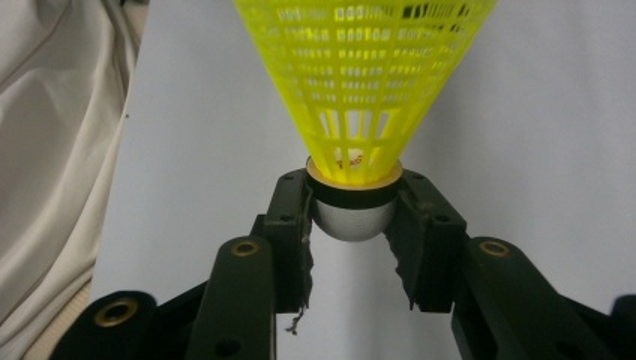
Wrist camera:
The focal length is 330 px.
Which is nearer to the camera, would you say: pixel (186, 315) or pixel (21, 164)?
pixel (186, 315)
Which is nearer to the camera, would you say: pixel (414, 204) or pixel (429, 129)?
pixel (414, 204)
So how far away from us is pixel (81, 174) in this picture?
9.1 inches
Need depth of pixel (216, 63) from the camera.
9.1 inches
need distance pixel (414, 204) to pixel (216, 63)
7.8 inches
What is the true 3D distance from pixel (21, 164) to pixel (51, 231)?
1.9 inches
